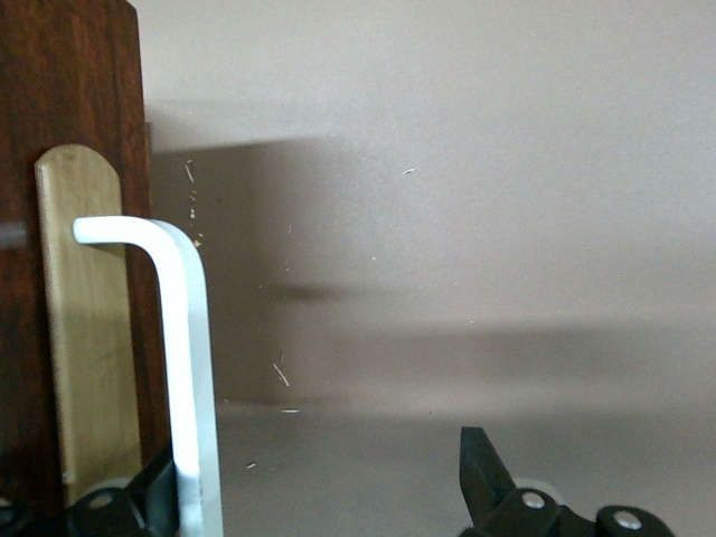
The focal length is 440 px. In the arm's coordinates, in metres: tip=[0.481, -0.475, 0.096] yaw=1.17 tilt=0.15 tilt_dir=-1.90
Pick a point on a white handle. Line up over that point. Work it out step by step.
White handle: at (172, 252)
Going straight down, the gripper lands at: (369, 358)
Offset right in the image ≈ -0.034 m
Offset up in the image ≈ 0.072 m
Image right, in the arm's axes = (cos(yaw), sin(yaw)) = (cos(1.17), sin(1.17)) = (0.390, 0.921)
Image up, in the arm's axes = (-sin(yaw), cos(yaw)) = (-0.921, 0.390)
Move = offset right × image right + offset up × image up = -0.034 × (0.390, 0.921) + 0.072 × (-0.921, 0.390) = (-0.080, -0.003) m
Target = tip + move = (0.481, -0.475) + (-0.080, -0.003) = (0.401, -0.478) m
Distance to move = √((-0.080)² + (-0.003)²) = 0.080 m
Lined up before moving (within 0.02 m)? 0.080 ≥ 0.02, so no
